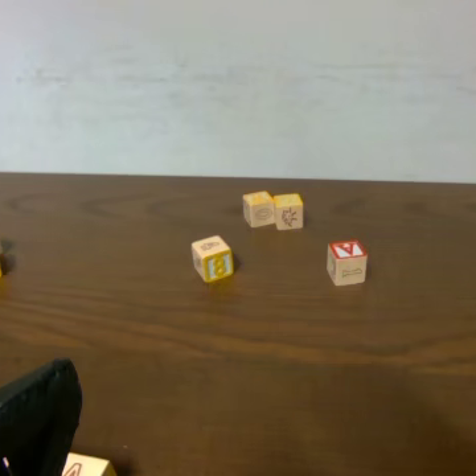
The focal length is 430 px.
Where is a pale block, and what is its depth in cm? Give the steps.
Location: (212, 251)
Opposite edges: (206, 238), (219, 278)
Apparent span = √((219 - 206)² + (278 - 238)²) = 42 px
Real span ≈ 4.0 cm
Depth = focal length × real span / apparent span = 430 × 4.0 / 42 = 41.0 cm
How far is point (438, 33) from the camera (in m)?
0.492
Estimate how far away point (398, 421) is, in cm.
27.4
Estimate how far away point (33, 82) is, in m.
0.590
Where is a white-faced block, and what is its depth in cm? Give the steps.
Location: (347, 251)
Opposite edges: (347, 241), (347, 283)
Apparent span = 283 - 241 = 42 px
Real span ≈ 3.9 cm
Depth = focal length × real span / apparent span = 430 × 3.9 / 42 = 39.9 cm
